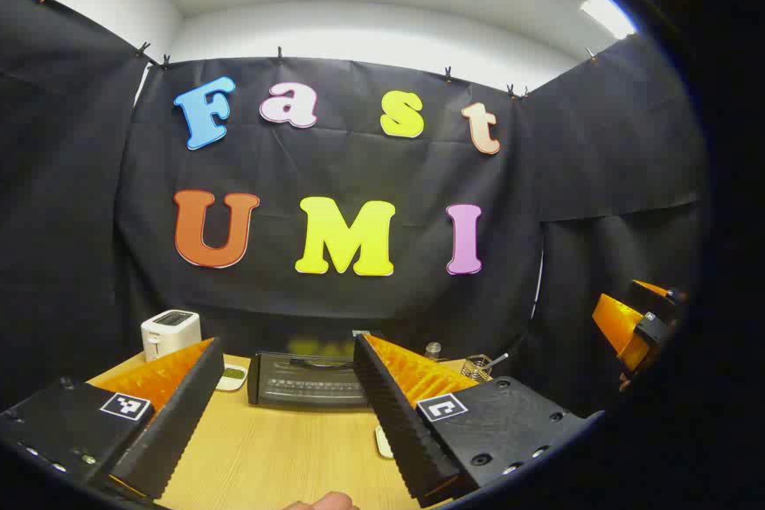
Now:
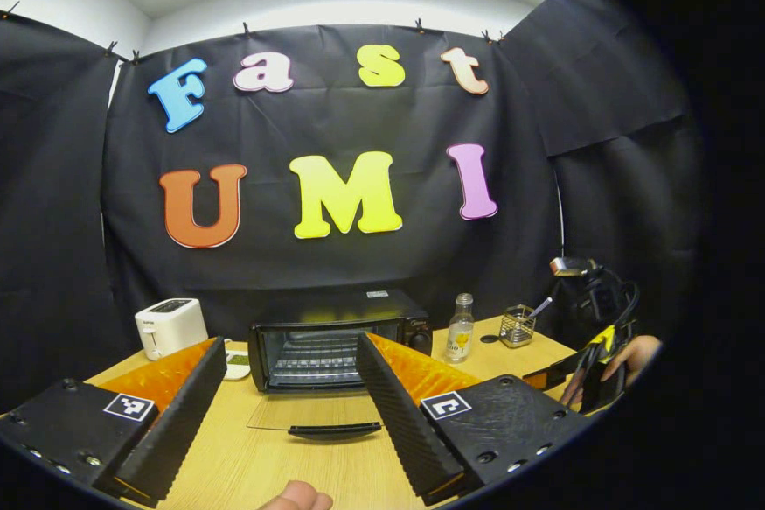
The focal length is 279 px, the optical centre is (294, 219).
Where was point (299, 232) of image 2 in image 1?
[299, 266]
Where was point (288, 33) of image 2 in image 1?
[320, 65]
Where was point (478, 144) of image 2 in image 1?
[477, 206]
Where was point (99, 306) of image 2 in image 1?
[100, 308]
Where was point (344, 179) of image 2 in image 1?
[348, 224]
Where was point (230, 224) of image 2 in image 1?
[237, 249]
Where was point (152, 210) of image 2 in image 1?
[163, 223]
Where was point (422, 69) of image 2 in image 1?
[441, 122]
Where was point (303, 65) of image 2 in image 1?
[329, 103]
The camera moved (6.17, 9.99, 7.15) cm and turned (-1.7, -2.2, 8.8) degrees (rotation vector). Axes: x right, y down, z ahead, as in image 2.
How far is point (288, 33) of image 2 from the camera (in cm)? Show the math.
In image 1: (320, 65)
Lens distortion: too large to triangulate
Estimated depth ≈ 95.7 cm
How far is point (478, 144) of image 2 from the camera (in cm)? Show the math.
In image 1: (477, 206)
Lens distortion: too large to triangulate
Estimated depth ≈ 80.5 cm
